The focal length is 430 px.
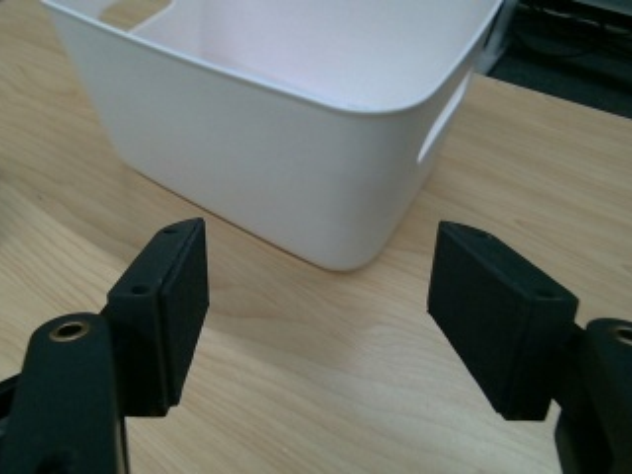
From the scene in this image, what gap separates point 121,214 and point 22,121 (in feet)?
0.57

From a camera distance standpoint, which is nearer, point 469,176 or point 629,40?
point 469,176

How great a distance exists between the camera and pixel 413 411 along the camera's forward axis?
25.3 centimetres

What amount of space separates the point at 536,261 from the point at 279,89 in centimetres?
23.1

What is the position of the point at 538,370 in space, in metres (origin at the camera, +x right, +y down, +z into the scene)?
(0.038, 0.023, 0.076)

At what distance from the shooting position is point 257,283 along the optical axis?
0.30 m

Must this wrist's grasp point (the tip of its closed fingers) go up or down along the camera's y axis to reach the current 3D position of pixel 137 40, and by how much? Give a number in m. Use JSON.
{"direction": "up", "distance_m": 0.107}

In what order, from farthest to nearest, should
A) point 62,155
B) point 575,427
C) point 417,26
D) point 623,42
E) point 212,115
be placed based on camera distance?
1. point 623,42
2. point 62,155
3. point 417,26
4. point 212,115
5. point 575,427

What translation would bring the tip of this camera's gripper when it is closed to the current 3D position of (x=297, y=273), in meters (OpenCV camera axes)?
(-0.014, 0.019, 0.193)

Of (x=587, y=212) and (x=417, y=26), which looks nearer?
(x=417, y=26)

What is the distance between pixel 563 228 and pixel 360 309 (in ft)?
0.57

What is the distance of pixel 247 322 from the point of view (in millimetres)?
282

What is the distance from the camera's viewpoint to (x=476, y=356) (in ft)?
0.29

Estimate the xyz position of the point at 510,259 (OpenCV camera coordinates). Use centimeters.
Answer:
(3.7, 0.4, 8.5)

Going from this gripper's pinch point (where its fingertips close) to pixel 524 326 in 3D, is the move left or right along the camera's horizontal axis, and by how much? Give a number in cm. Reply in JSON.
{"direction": "right", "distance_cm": 3.4}

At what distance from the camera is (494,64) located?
1570mm

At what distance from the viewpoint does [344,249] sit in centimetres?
27.5

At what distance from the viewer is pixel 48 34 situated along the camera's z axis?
48.6 centimetres

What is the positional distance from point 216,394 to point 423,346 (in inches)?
5.20

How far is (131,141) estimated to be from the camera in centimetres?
30.9

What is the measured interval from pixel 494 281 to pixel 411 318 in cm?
21.4

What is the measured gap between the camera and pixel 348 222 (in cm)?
24.9

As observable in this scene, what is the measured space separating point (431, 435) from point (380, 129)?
17.2 cm

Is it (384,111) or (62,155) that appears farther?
(62,155)

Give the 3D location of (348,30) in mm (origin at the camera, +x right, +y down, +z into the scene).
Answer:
(26, -167, 349)

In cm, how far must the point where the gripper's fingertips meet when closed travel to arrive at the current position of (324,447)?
16.9

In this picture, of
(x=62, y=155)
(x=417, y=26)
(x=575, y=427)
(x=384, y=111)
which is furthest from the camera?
(x=62, y=155)
